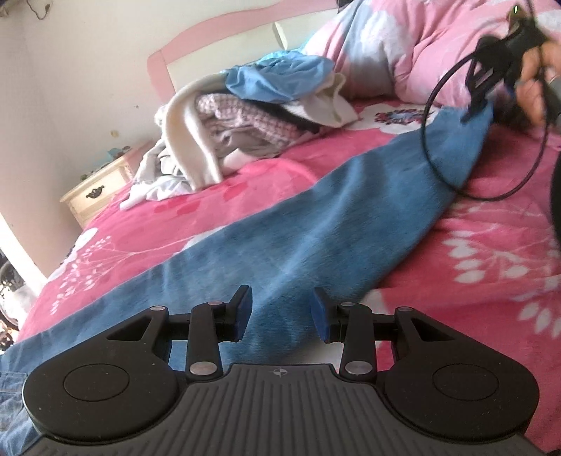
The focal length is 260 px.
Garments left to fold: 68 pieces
[request] distance camera point (318, 169)
In centimetres, please. Round it. Digits only.
[reply] 34
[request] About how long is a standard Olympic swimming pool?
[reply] 50 metres
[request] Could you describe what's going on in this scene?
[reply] A bedroom is seen from just behind a black gripper, with a long piece of denim stretched out in front of it. Another dark gripper-like device is at the far end of the denim, and a pile of mixed laundry sits further back near a padded headboard.
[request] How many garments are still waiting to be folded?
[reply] 68 pieces
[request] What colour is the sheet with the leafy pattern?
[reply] The sheet is pink with pale leaf shapes.
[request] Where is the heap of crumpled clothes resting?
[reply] On the bed
[request] Tell me how far into the scene the jeans @ (298, 225) sits, measured from the camera. In centimetres, please. Round it. Digits only.
[reply] 25
